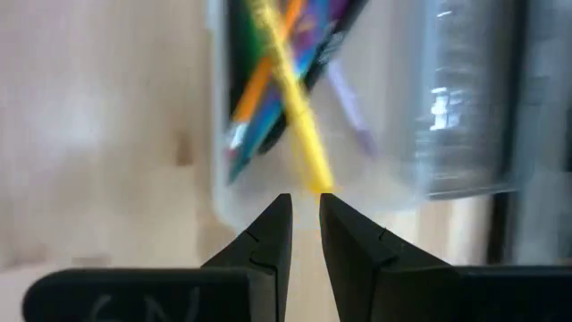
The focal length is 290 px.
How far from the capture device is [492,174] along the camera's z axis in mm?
252

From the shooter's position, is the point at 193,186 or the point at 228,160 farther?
the point at 193,186

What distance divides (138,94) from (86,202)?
60mm

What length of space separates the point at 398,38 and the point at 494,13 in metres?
0.121

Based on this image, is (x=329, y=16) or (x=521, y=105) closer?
(x=329, y=16)

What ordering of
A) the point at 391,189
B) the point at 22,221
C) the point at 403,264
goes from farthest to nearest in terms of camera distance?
1. the point at 391,189
2. the point at 22,221
3. the point at 403,264

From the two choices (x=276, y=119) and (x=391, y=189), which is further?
(x=391, y=189)

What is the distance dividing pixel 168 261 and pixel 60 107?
0.094 meters

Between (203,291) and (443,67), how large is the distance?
9.83 inches

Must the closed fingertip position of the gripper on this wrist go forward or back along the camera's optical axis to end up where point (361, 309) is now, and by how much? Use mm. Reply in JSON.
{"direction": "back", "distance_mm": 39}

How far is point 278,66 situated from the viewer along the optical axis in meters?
0.150

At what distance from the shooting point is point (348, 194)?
0.607ft

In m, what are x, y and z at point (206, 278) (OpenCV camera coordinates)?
(-0.009, 0.014, 0.035)

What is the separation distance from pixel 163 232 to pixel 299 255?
0.295 ft

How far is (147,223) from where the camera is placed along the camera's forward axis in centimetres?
15.6

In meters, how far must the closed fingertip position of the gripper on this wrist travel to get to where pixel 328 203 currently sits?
0.012

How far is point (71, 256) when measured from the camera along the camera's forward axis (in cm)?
14.3

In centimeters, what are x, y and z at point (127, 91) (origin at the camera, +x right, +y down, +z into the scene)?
(-7.9, -3.4, 14.5)

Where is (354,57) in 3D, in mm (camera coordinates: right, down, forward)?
(45, -66, 187)

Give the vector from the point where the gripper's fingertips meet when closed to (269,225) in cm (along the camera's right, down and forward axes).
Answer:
(-1.4, -0.1, -3.1)

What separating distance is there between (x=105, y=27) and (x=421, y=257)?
0.162 meters

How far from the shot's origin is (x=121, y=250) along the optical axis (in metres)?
0.152

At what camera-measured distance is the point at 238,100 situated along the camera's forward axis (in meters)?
0.149

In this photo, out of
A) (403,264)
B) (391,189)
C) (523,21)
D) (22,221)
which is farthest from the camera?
(523,21)

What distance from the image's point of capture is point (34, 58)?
12.9 cm

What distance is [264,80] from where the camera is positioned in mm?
150

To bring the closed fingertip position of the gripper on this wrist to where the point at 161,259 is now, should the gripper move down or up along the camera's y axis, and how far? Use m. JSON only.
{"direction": "down", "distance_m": 0.037}
